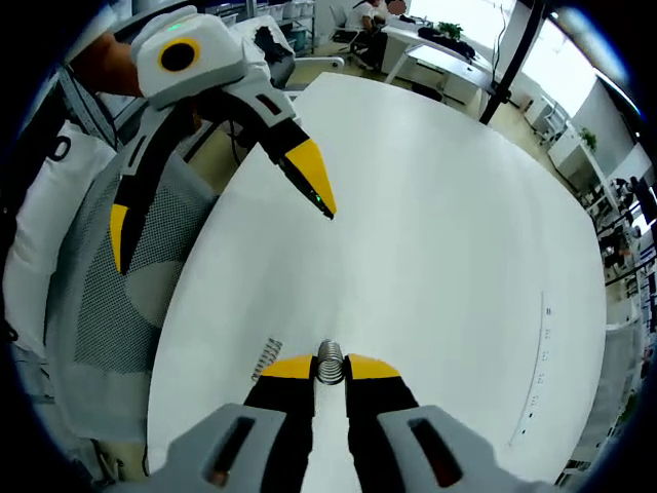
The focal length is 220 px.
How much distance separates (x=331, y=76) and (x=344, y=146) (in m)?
0.311

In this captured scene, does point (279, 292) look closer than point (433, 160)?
Yes

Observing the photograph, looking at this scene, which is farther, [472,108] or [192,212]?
[472,108]

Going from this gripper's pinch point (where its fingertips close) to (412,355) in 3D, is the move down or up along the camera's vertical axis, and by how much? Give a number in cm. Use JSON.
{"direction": "down", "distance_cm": 5.3}

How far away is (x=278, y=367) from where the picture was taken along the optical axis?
0.281 ft

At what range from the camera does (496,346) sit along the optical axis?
220mm

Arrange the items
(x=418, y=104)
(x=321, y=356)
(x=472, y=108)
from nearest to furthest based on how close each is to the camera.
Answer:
(x=321, y=356) → (x=418, y=104) → (x=472, y=108)

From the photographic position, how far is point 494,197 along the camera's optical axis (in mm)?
311

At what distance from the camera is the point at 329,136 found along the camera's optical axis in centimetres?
32.8

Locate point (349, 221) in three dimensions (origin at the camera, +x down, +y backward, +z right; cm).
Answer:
(-4.3, -27.1, 2.2)

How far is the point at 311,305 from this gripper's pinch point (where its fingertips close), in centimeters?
11.0

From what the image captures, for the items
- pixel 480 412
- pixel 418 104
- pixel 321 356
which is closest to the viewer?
pixel 321 356

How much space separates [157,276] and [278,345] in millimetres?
195

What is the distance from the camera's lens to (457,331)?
228mm

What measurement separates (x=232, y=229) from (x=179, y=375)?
0.672 ft

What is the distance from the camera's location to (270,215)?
10.57 inches

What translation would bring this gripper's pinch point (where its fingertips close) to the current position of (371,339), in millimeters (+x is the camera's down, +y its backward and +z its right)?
(30, -97, 39)

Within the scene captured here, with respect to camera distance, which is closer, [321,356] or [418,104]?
[321,356]

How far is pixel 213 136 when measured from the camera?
1.355 metres

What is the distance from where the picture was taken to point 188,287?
228 millimetres

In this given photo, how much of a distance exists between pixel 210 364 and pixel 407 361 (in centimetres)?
22.5

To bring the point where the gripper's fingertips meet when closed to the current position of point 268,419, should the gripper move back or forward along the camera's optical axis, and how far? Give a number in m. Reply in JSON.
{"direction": "back", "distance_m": 0.076}

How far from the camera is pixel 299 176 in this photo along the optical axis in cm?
12.1

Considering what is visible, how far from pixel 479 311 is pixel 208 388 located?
0.357 m

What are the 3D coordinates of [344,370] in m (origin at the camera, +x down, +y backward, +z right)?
(0.062, -0.105, 0.007)

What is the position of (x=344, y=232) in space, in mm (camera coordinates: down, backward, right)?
(-28, -265, 15)

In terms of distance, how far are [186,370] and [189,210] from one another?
211mm
